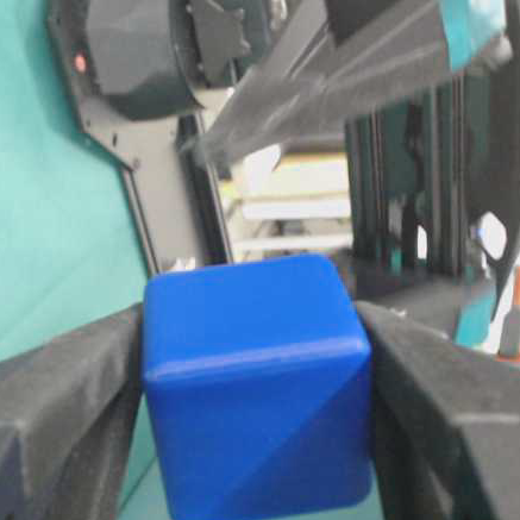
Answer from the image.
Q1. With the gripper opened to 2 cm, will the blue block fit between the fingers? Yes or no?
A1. no

